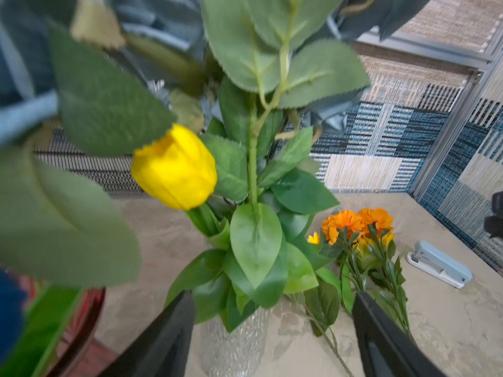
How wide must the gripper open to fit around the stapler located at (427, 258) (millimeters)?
50 millimeters

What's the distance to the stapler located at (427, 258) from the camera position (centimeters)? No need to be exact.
44 centimeters

